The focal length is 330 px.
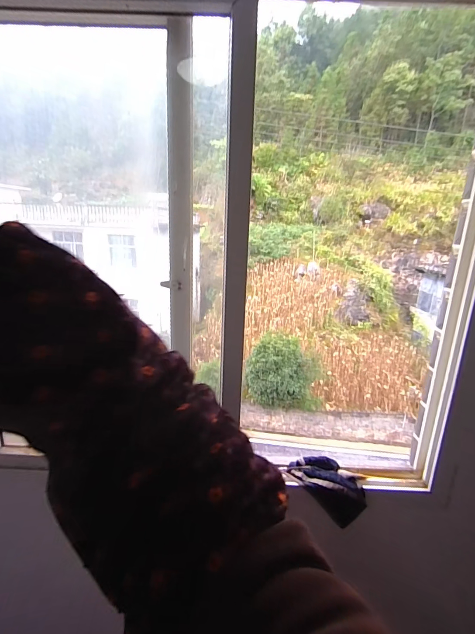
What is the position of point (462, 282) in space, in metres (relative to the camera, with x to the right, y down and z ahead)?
(0.480, -0.073, 0.705)

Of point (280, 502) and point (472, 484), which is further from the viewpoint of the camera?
point (472, 484)

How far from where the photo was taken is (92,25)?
660mm

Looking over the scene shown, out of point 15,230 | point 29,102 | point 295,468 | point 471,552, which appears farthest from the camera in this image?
point 471,552

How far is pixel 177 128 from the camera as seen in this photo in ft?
2.097

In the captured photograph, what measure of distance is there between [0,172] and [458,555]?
5.250ft

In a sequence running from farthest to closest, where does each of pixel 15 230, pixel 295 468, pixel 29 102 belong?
1. pixel 295 468
2. pixel 29 102
3. pixel 15 230

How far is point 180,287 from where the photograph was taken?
730 millimetres

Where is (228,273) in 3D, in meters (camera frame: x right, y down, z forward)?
(-0.018, -0.090, 0.678)

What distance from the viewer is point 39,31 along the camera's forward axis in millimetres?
658

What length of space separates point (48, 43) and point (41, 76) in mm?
73

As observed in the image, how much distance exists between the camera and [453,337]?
2.372 feet

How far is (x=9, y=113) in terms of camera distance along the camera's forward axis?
0.654 meters

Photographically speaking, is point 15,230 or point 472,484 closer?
point 15,230

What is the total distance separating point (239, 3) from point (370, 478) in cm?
102.3

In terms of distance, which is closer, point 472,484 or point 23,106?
point 23,106

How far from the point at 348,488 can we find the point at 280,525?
2.375ft

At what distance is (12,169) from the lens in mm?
686

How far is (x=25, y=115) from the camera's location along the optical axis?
660 mm

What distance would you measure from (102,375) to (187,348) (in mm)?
573

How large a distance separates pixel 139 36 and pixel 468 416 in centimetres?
140.6

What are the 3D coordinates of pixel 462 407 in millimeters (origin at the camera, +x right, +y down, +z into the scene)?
(775, 312, 1137)

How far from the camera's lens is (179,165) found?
65.7cm
